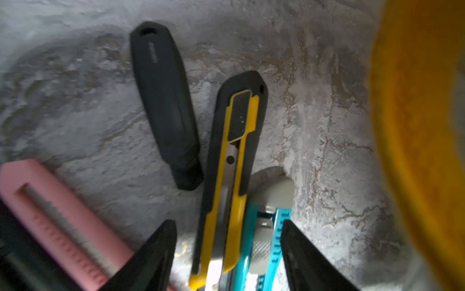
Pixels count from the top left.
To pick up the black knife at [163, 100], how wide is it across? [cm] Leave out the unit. 3.0
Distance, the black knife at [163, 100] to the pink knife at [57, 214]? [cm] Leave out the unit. 9.3
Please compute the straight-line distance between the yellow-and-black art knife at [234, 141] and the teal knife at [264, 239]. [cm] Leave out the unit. 6.4
